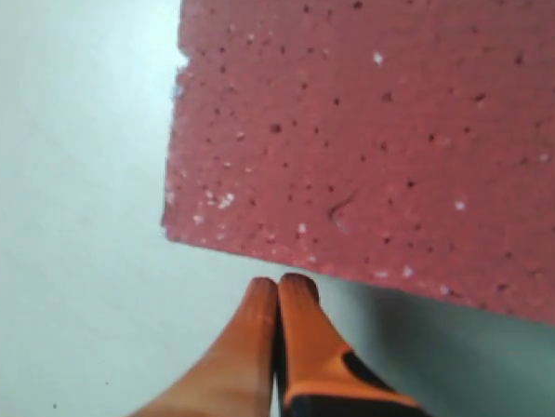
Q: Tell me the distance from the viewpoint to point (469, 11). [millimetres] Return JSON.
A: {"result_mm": 83}
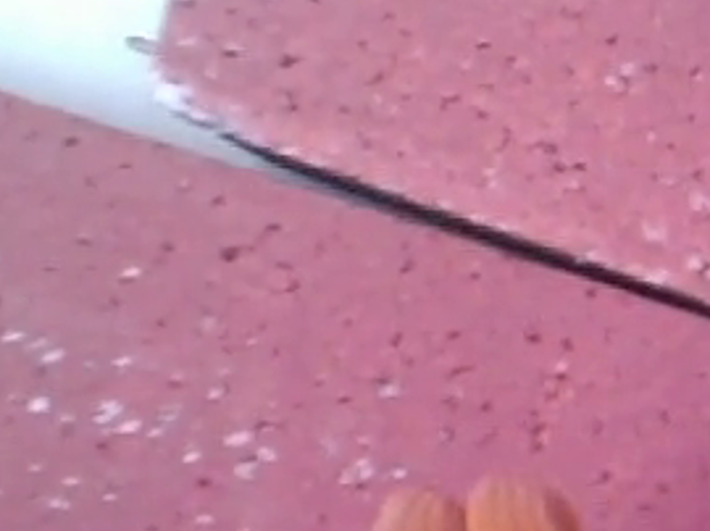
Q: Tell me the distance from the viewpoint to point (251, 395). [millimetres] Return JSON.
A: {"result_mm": 175}
